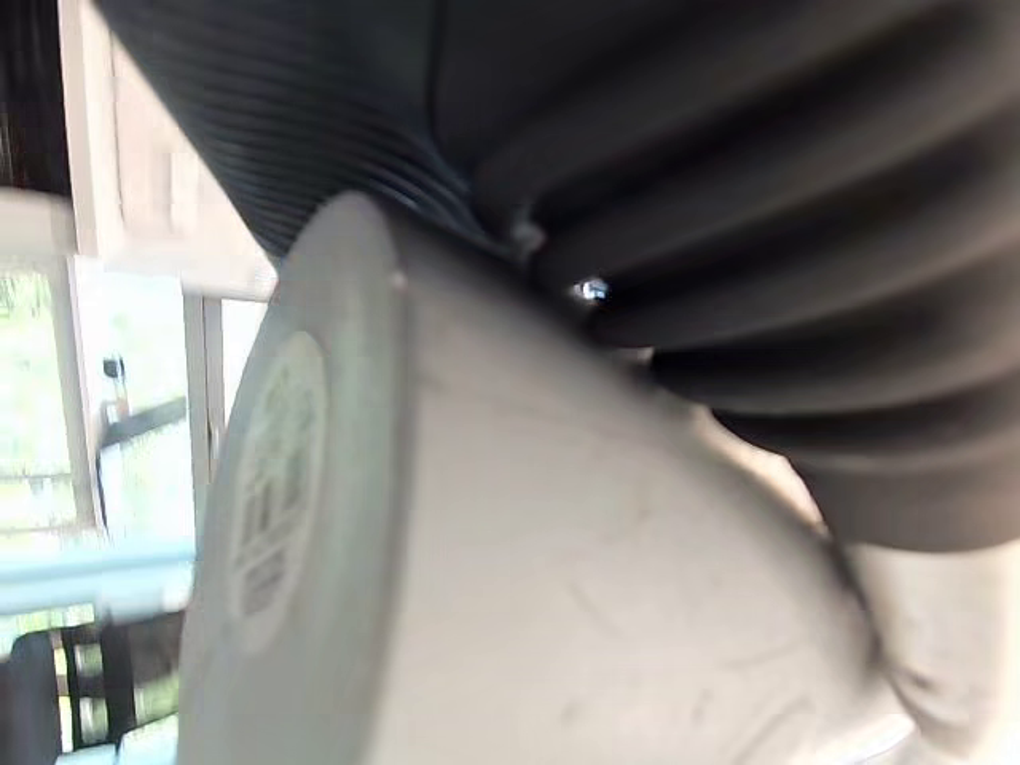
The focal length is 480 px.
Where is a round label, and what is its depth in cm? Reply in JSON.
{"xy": [278, 477], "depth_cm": 6.8}
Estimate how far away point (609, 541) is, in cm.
5.8
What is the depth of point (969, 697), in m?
0.071
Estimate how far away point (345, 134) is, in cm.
6.2
